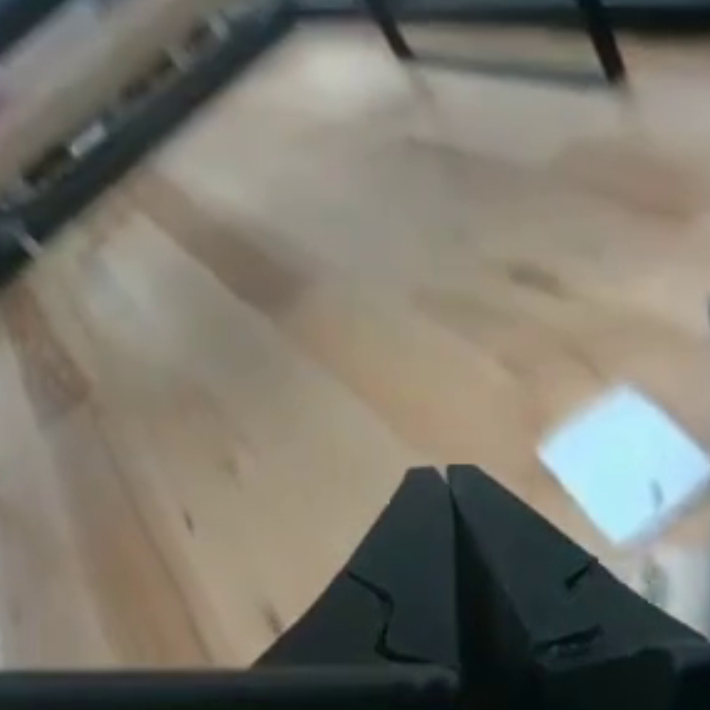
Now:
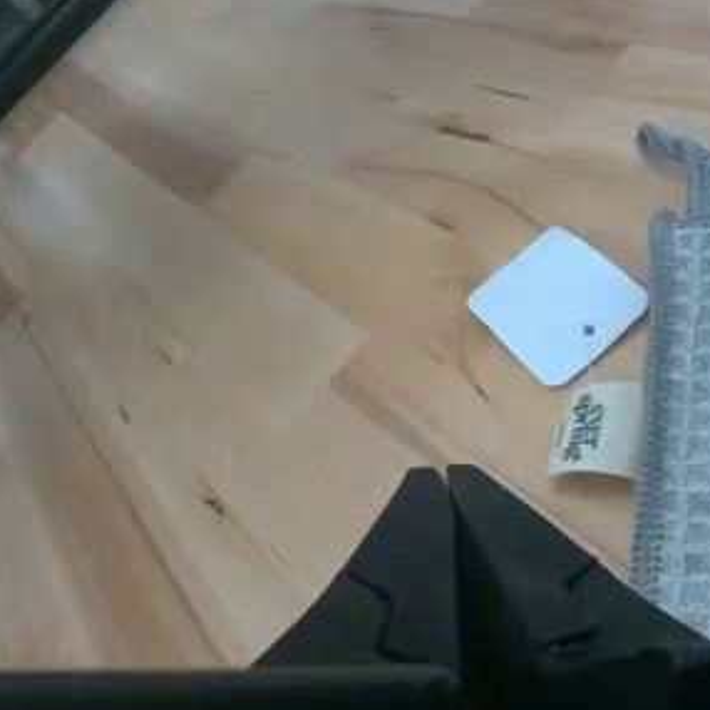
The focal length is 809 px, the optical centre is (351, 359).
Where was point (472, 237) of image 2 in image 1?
[543, 387]
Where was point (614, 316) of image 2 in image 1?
[683, 483]
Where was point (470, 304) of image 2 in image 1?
[540, 452]
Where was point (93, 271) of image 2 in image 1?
[164, 372]
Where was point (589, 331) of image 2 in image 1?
[656, 490]
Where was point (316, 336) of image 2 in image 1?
[384, 464]
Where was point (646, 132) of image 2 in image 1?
out of view
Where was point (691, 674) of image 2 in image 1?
on the gripper
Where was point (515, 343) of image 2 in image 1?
[582, 495]
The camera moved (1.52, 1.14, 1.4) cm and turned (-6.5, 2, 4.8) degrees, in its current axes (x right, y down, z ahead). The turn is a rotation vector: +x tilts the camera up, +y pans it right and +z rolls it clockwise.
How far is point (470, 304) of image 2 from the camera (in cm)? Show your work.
Same point in image 1: (540, 452)
Lens distortion: small
With the camera's turn undone = (540, 452) rotated by (6.5, -2, -4.8) degrees = (513, 345)
Shift in x = 513 - 470 = 43 px
Pixels from centre = 513 - 351 = 162 px
Depth = (focal length * move right - pixels from centre * move ahead) / shift = (809 * 1.52 - 162 * 1.4) / 43 = (1229.68 - 226.8) / 43 = 1002.88 / 43 = 23.3 cm
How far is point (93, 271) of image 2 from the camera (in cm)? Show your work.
Same point in image 1: (164, 372)
Lens distortion: small
With the camera's turn undone = (164, 372) rotated by (6.5, -2, -4.8) degrees = (131, 297)
Shift in x = 131 - 93 = 38 px
Pixels from centre = 131 - 351 = -220 px
Depth = (focal length * move right - pixels from centre * move ahead) / shift = (809 * 1.52 - (-220) * 1.4) / 38 = (1229.68 - (-308)) / 38 = 1537.68 / 38 = 40.5 cm
